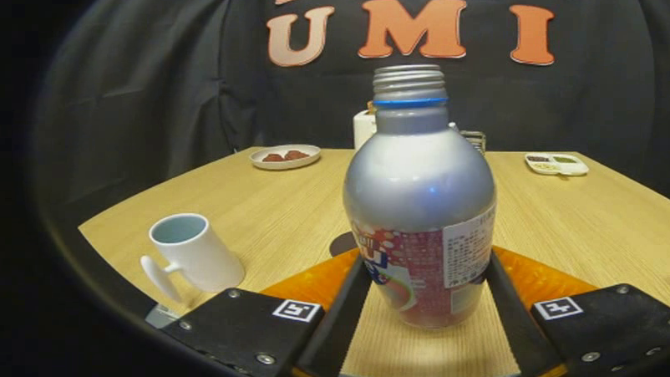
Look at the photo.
the white container at (x=362, y=127) depth from viewpoint: 62.1 centimeters
the white compartment tray at (x=557, y=164) vs the wooden table at (x=596, y=220) depth delta: 22.2 centimeters
depth order the spot at (x=315, y=96) vs the silver bottle at (x=419, y=195) - farther: the spot at (x=315, y=96)
the spot at (x=535, y=2) distance from viewpoint: 47.4 centimeters
